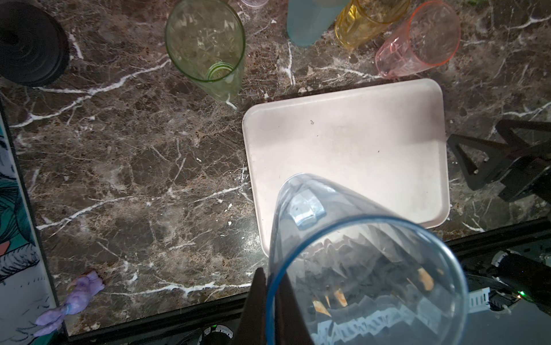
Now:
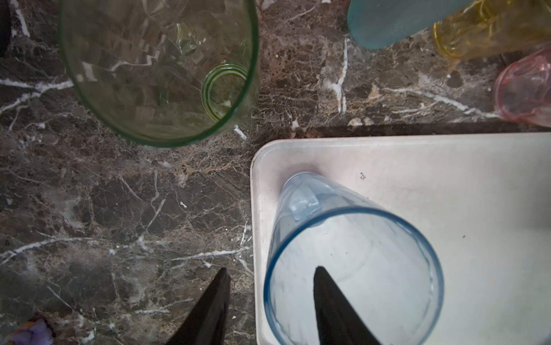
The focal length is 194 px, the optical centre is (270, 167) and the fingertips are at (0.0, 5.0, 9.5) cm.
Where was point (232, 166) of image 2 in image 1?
[229, 127]
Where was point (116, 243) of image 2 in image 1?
[151, 196]
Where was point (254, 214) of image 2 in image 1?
[248, 157]
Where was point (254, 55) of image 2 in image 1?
[242, 49]
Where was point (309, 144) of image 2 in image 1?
[276, 105]
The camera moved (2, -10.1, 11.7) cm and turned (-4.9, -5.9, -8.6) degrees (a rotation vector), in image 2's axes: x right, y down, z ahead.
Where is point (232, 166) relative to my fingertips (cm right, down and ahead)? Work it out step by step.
Match in image 1: (229, 127)
Lens distortion: small, but non-square pixels can throw off triangulation
Estimated depth ≈ 22.7 cm
Right of the camera = (x − centre x) × depth ÷ focal length = (232 − 270) × 22.7 ÷ 194 = -4.4 cm
Down from the camera = (y − centre y) × depth ÷ focal length = (166 − 167) × 22.7 ÷ 194 = -0.1 cm
Offset = (right, down, depth) − fingertips = (-4.4, -0.1, 22.7) − (0.0, 5.0, 9.5) = (-4.4, -5.1, 13.2) cm
Is that point where the fingertips would close? no
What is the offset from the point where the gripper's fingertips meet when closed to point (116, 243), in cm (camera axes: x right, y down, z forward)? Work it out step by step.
Match in image 1: (151, 196)
Lens distortion: small
Corrected for the turn = (151, 196) rotated by (4.9, 5.9, 8.6) degrees = (176, 163)
Shift in y = 163 − 243 = -80 px
Pixels from centre = 163 − 167 = -4 px
Depth = (focal length × move down − pixels from centre × move ahead) ÷ shift = (194 × (-10.1) − (-4) × 11.7) ÷ (-80) = (-1959.4 − (-46.8)) ÷ (-80) = -1912.6 ÷ (-80) = 23.9 cm
Right of the camera ≈ -19.1 cm
Down from the camera ≈ 8.8 cm
Offset = (right, down, depth) − fingertips = (-19.1, 8.8, 23.9) − (0.0, 5.0, 9.5) = (-19.1, 3.8, 14.4) cm
Is that point where the fingertips would close? no
